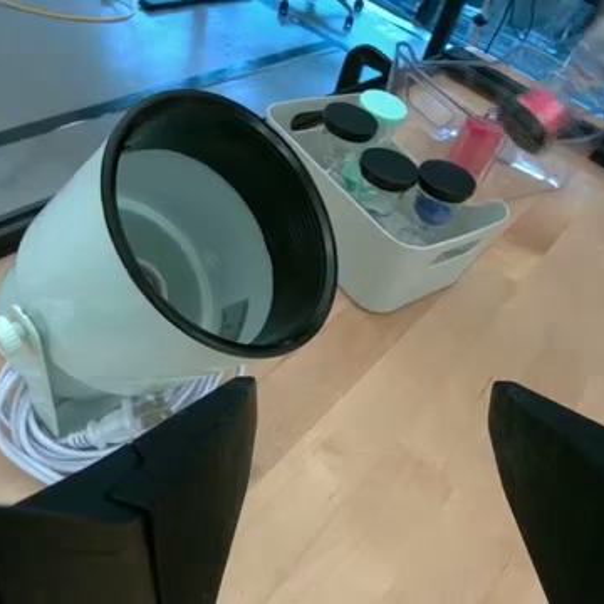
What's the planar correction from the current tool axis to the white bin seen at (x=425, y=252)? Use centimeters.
right: 6.3 / down: 3.9
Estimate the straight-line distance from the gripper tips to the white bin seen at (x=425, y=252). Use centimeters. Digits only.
28.8
